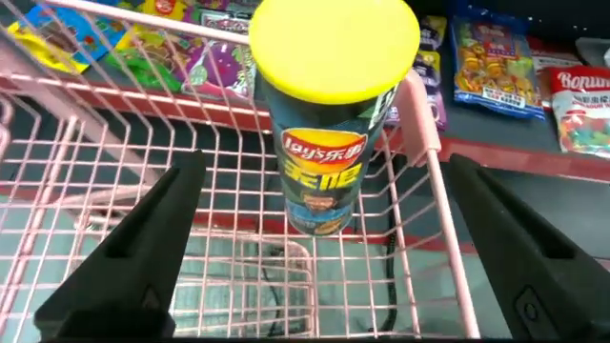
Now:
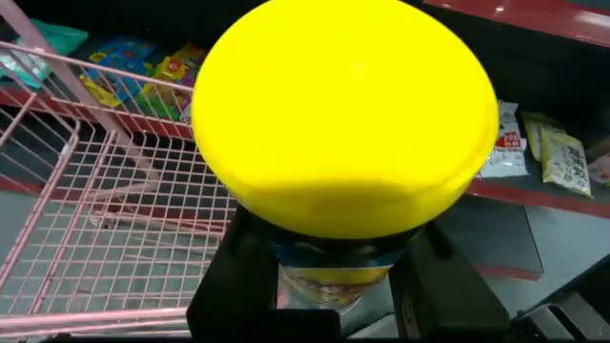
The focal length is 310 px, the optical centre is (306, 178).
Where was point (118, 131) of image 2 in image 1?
[80, 112]
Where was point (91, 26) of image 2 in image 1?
out of view
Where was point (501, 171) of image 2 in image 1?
out of view
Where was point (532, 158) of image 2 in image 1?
out of view
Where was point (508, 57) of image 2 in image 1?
out of view
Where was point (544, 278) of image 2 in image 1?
out of view
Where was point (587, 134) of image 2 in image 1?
out of view
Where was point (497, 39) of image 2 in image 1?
out of view
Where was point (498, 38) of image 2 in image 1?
out of view
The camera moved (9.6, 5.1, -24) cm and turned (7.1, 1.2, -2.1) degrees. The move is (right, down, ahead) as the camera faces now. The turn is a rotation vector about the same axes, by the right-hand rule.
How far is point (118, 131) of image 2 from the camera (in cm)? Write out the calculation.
In image 1: (80, 112)
Lens distortion: small
Without the rotation = (80, 112) rotated by (-7.1, -1.2, 2.1) degrees = (76, 142)
Shift in x = 76 - 118 = -42 px
Pixels from centre = 76 - 306 = -230 px
Depth = (focal length × move right - pixels from centre × move ahead) / shift = (310 × 9.6 - (-230) × (-24)) / (-42) = (2976 - 5520) / (-42) = -2544 / (-42) = 60.6 cm
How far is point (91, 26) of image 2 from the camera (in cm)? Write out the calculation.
In image 1: out of view, so can't triangulate
Depth ≈ 81.3 cm
